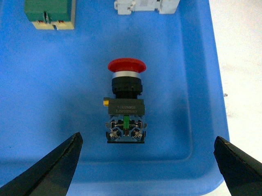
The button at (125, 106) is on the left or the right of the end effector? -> left
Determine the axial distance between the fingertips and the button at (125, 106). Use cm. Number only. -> 4.3
